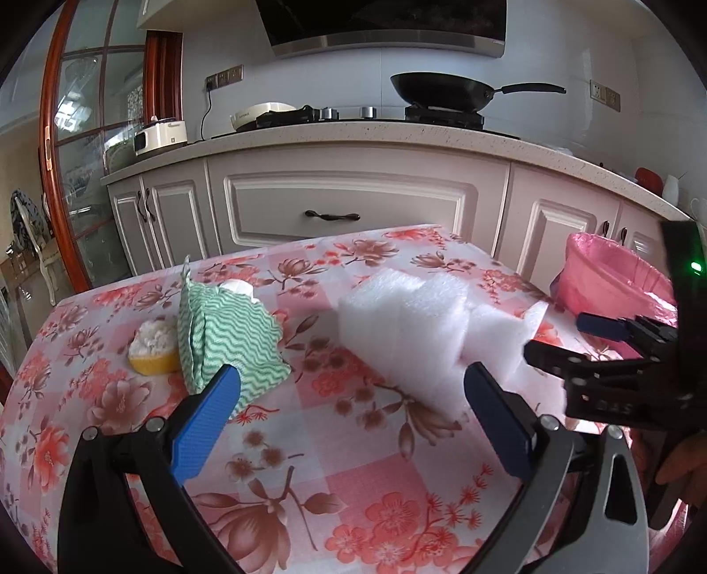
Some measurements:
ok so the spot at (x=269, y=270) and the yellow-rimmed scrap at (x=153, y=349), which one is further away from the camera in this shot
the spot at (x=269, y=270)

What is the depth value of the crumpled white tissue at (x=237, y=287)? (in cm)
23cm

depth from camera for the black wok at (x=446, y=93)
(in cm)
53cm

